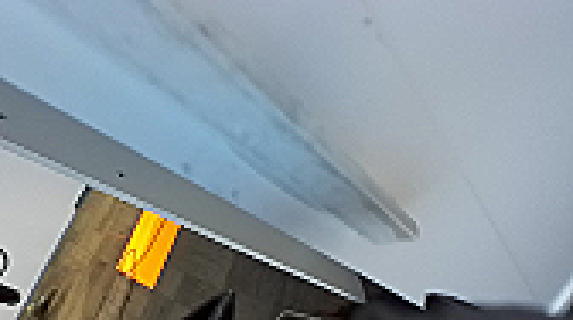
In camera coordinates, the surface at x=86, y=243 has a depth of 2.85 m.
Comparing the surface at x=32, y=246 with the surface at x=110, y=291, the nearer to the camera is the surface at x=32, y=246.
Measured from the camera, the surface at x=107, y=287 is 2.18 m away.
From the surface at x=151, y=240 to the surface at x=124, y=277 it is 0.32 m.
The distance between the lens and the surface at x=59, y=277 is 2.81 m.
